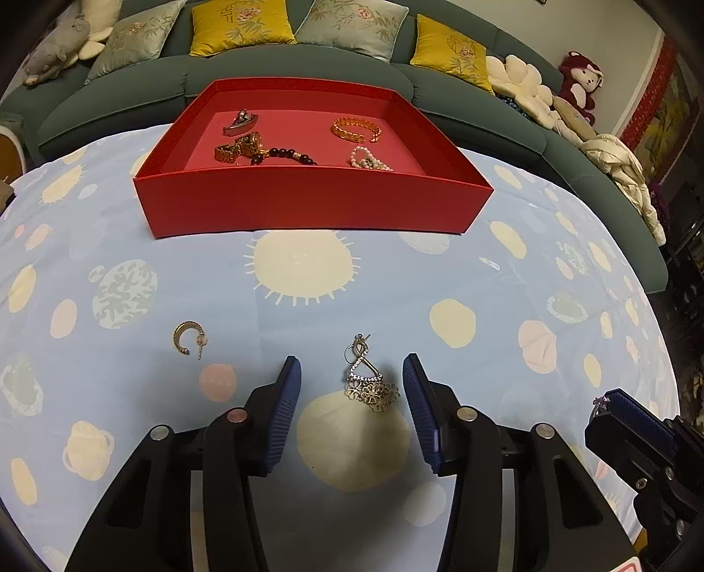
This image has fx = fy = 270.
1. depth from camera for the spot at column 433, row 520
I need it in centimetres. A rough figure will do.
10 cm
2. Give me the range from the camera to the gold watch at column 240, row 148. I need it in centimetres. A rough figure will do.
21 cm
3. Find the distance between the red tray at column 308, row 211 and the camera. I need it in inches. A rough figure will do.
6 in
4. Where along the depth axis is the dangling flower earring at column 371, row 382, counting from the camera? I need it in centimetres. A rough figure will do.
13 cm
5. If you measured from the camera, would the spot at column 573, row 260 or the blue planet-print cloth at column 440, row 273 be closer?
The blue planet-print cloth at column 440, row 273
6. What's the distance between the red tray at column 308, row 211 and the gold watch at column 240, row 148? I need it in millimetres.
120 mm
